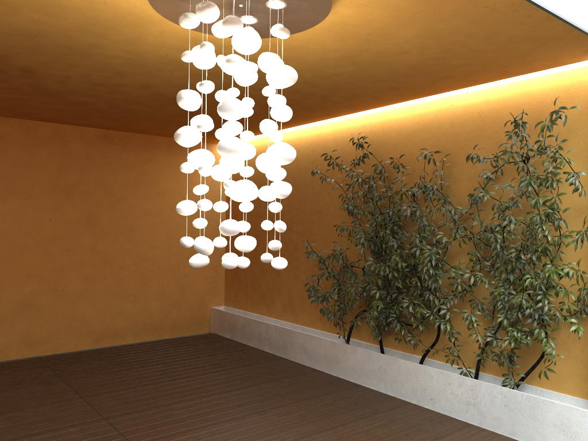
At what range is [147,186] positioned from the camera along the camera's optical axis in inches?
292

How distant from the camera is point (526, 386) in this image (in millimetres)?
4296

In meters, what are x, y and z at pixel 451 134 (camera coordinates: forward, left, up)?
(4.93, -1.52, 0.84)

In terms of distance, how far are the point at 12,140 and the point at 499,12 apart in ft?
18.9

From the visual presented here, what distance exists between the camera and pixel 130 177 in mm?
7244

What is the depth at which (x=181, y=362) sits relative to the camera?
625cm

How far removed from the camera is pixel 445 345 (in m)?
4.72

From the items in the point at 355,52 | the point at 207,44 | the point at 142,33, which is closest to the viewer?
the point at 207,44

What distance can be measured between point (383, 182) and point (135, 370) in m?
3.56

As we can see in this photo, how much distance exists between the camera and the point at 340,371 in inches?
226

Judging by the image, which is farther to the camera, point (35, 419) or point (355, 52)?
point (35, 419)

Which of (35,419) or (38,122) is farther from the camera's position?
(38,122)

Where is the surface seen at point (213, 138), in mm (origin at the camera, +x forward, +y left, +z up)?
(7656, 1213, 1230)

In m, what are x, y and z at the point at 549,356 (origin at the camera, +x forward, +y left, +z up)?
(4.17, -2.09, -1.12)

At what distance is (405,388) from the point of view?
5.00m

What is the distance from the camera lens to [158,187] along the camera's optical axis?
295 inches

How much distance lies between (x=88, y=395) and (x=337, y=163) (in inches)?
139

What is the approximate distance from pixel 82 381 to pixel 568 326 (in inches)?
187

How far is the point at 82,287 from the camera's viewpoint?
684cm

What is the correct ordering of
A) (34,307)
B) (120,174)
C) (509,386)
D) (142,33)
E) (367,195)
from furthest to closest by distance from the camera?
(120,174)
(34,307)
(367,195)
(509,386)
(142,33)

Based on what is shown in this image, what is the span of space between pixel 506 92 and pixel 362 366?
10.1 feet

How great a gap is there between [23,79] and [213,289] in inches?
172

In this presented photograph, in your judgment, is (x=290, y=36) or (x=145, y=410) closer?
(x=290, y=36)
